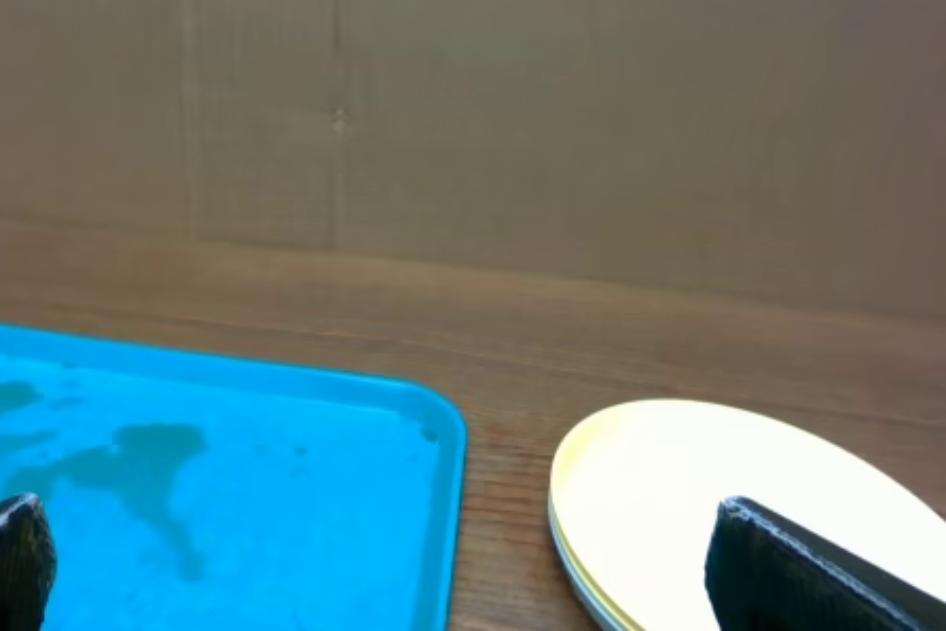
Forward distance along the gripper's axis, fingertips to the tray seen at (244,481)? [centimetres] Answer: approx. 21.3 cm
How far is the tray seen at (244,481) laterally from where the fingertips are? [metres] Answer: 0.071 m left
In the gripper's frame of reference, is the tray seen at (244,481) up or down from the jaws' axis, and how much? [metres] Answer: 0.176 m down
